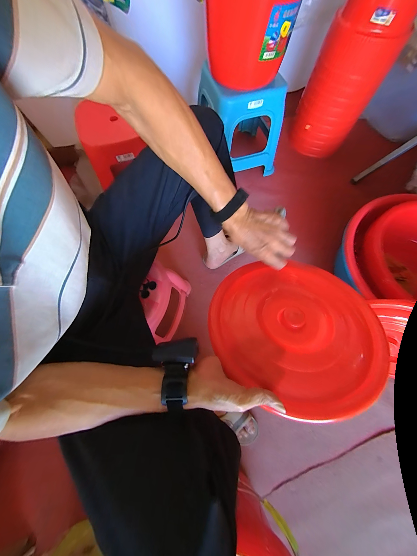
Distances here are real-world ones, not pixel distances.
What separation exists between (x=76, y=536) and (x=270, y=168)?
1.409 m

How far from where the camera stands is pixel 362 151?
944 mm

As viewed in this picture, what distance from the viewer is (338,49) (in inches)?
27.61

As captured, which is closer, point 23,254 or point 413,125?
point 23,254

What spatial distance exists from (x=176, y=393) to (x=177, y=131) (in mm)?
360

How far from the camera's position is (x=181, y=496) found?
0.237 metres

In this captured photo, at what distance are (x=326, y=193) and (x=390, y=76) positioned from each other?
0.629 meters

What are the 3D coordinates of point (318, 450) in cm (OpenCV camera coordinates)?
(33.1, 51.9, 59.2)

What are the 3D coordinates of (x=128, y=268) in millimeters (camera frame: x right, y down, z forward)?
(-169, -20, 416)

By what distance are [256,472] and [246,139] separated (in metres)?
1.444

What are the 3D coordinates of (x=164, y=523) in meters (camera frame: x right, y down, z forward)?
(-0.047, 0.262, 0.210)

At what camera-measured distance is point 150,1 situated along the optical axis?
2.356 ft

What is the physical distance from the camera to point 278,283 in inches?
16.13

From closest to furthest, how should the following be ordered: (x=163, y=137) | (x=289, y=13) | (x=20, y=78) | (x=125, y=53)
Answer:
(x=20, y=78)
(x=125, y=53)
(x=163, y=137)
(x=289, y=13)

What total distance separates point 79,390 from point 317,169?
1.251 meters

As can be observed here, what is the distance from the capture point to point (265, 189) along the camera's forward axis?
0.971 meters

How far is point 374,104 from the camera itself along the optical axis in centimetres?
104.3

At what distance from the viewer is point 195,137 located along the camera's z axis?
0.281 meters

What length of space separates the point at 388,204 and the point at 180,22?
1.054 m

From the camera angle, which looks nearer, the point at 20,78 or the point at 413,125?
the point at 20,78

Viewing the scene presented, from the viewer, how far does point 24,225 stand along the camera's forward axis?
0.215 metres

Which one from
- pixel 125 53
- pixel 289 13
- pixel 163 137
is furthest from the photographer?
pixel 289 13

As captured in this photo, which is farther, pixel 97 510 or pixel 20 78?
pixel 97 510
